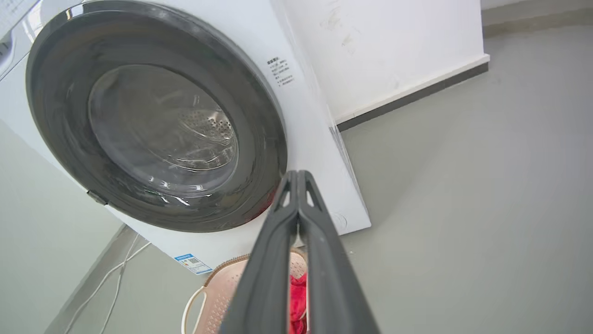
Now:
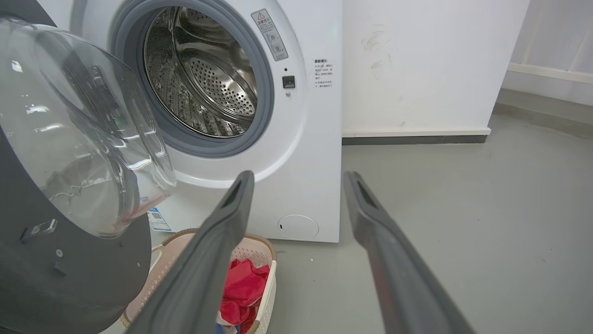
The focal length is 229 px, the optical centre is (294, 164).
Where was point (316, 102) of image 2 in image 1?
[287, 100]
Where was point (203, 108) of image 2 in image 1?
[203, 147]
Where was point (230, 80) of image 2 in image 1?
[215, 113]
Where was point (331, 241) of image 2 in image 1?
[363, 227]
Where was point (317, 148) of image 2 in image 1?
[308, 143]
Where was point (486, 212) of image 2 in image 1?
[515, 139]
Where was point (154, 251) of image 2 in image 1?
[196, 297]
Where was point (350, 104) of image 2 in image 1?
[337, 88]
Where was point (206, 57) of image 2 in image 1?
[187, 103]
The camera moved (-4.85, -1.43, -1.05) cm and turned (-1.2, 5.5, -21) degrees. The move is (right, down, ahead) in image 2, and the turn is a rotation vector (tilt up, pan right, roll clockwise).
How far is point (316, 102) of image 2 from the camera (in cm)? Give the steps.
Match in image 1: (287, 100)
Lens distortion: small
Without the rotation = (287, 100) rotated by (1.2, -5.5, 21) degrees = (290, 92)
Parallax in x = 290 − 316 = -26 px
Pixels from centre = 290 − 294 = -4 px
Depth = (focal length × move right − pixels from centre × move ahead) / parallax = (229 × (-4.85) − (-4) × (-1.05)) / (-26) = (-1110.65 − 4.2) / (-26) = -1114.85 / (-26) = 42.9 cm
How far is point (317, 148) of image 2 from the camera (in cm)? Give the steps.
Match in image 1: (308, 143)
Lens distortion: small
Without the rotation = (308, 143) rotated by (1.2, -5.5, 21) degrees = (294, 141)
Parallax in x = 294 − 317 = -23 px
Pixels from centre = 294 − 294 = 0 px
Depth = (focal length × move right − pixels from centre × move ahead) / parallax = (229 × (-4.85) − 0 × (-1.05)) / (-23) = (-1110.65 − 0) / (-23) = -1110.65 / (-23) = 48.3 cm
